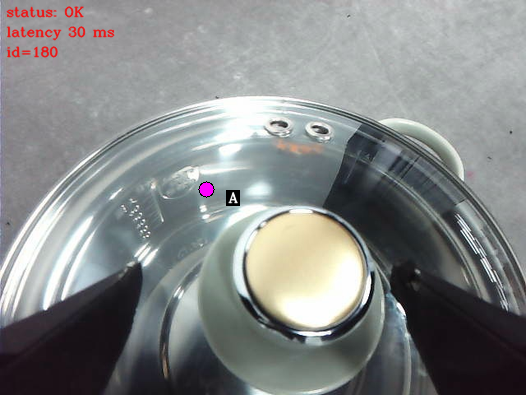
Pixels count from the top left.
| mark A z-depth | 22.9 cm |
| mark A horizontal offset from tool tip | 3.9 cm left |
